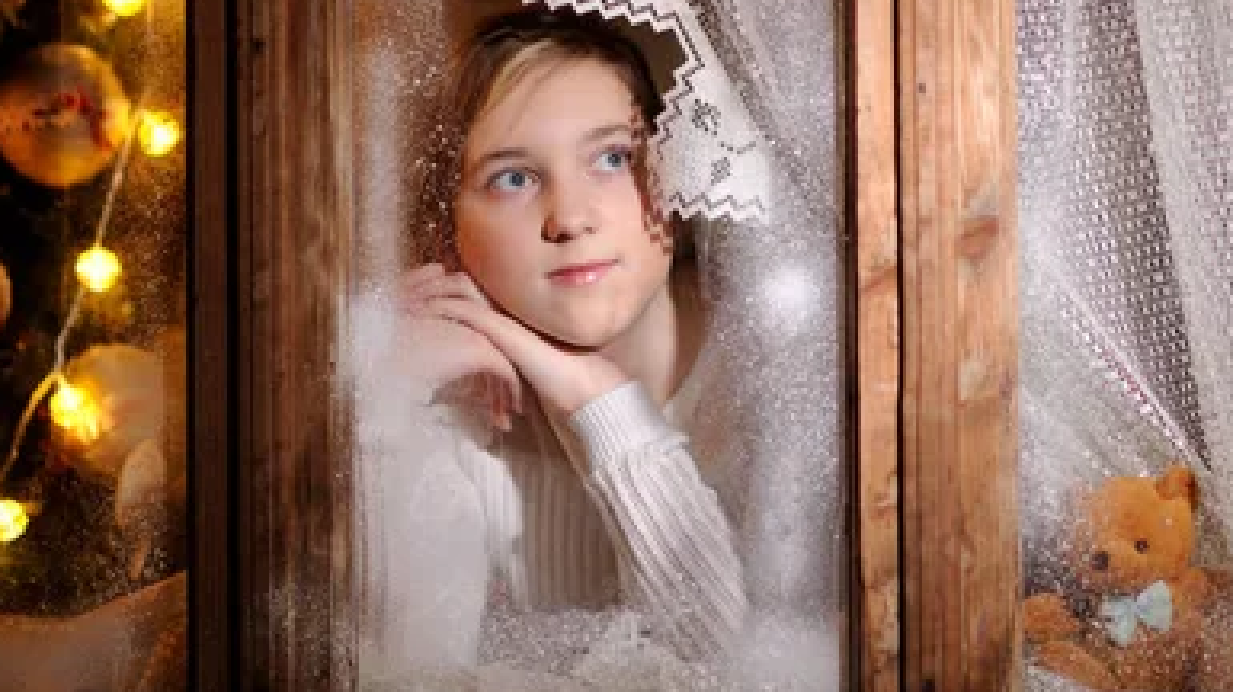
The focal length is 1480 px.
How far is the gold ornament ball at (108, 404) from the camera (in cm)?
258.4
